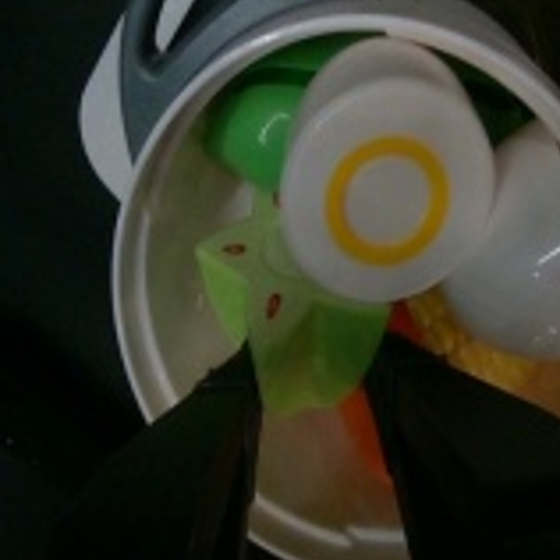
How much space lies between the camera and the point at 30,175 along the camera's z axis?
0.818 feet

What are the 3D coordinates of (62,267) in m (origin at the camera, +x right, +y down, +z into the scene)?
(-0.102, -0.004, 0.265)

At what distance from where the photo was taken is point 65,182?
0.803 ft

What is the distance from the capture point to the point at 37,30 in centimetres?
22.0

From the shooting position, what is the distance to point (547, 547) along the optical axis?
7.0 cm

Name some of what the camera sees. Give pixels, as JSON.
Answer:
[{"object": "pale pot", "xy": [140, 292]}, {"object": "yellow ring", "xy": [381, 186]}]

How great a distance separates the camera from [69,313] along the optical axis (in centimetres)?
27.6

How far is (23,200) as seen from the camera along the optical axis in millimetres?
256

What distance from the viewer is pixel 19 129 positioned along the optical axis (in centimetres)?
24.1

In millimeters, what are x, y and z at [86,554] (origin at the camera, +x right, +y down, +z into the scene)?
(-24, 26, 71)

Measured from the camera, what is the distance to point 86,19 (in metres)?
0.212
